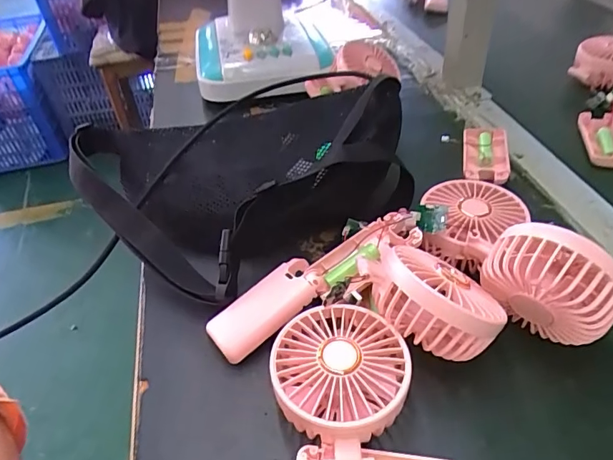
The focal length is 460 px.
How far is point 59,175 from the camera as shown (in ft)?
5.79

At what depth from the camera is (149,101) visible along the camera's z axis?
155.6cm

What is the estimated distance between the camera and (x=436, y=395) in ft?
1.01

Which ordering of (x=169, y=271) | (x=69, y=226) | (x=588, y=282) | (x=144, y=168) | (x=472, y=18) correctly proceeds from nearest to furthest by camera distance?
(x=588, y=282) → (x=169, y=271) → (x=144, y=168) → (x=472, y=18) → (x=69, y=226)

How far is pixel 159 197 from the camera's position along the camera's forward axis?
16.97 inches

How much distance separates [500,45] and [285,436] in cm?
69.6

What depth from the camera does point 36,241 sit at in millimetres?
1747

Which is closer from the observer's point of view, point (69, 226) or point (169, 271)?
point (169, 271)

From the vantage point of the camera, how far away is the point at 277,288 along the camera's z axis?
354 mm

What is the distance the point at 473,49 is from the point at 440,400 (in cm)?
41.5

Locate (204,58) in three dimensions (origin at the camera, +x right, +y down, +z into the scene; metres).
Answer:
(-0.223, -0.374, 1.002)

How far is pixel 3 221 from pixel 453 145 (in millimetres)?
1836

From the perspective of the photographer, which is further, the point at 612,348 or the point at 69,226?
the point at 69,226

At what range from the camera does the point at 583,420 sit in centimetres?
28.8

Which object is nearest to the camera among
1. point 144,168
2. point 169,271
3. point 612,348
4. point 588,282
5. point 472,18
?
point 588,282

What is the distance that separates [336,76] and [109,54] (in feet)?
4.51

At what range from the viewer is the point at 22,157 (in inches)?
71.59

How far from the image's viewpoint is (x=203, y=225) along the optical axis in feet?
1.39

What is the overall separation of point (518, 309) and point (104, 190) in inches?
14.08

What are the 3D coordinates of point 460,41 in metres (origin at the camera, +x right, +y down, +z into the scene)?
(0.181, -0.221, 0.543)

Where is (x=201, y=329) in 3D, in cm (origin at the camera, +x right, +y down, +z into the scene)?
(-8.2, 7.7, 35.5)

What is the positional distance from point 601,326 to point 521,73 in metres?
0.71
